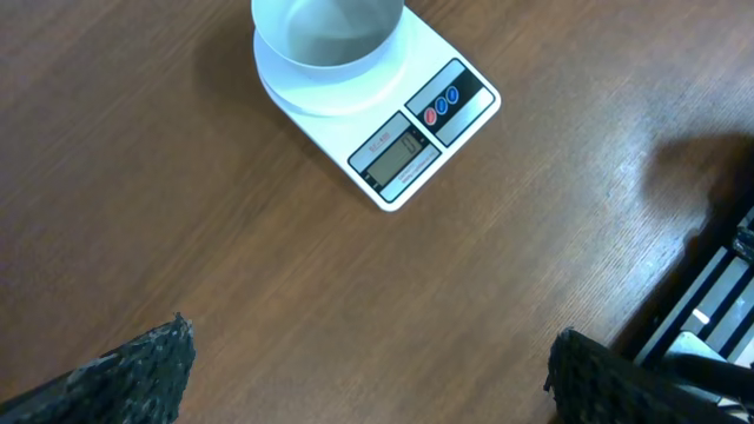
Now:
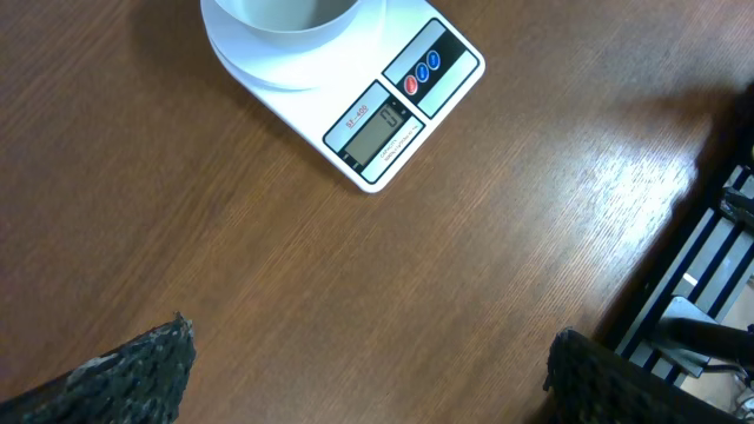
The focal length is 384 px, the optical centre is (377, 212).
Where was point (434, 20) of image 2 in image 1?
[454, 60]
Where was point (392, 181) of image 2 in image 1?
[408, 202]
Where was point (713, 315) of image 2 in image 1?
[725, 354]
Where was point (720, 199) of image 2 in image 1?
[733, 238]
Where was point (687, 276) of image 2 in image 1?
[697, 312]
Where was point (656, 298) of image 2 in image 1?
[664, 332]
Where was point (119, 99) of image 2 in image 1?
[179, 119]
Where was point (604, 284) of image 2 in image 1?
[612, 314]
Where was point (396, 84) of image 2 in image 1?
[417, 115]
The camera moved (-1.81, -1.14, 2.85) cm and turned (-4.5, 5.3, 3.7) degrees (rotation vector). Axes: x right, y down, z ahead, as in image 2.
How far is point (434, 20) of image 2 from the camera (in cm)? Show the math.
In image 1: (454, 60)
Lens distortion: small
Without the rotation = (454, 60) rotated by (4.5, -5.3, -3.7) degrees = (409, 23)
Disparity in x = 409 - 434 = -25 px
Pixels from centre = 409 - 377 = 32 px
Depth = (focal length · move right - pixels from centre · move ahead) / disparity = (384 · (-1.81) - 32 · 2.85) / (-25) = (-695.04 - 91.2) / (-25) = -786.24 / (-25) = 31.4 cm
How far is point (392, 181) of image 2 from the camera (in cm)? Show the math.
In image 1: (408, 202)
Lens distortion: small
Without the rotation = (408, 202) rotated by (4.5, -5.3, -3.7) degrees = (371, 171)
Disparity in x = 371 - 392 = -21 px
Pixels from centre = 371 - 377 = -6 px
Depth = (focal length · move right - pixels from centre · move ahead) / disparity = (384 · (-1.81) - (-6) · 2.85) / (-21) = (-695.04 - (-17.1)) / (-21) = -677.94 / (-21) = 32.3 cm
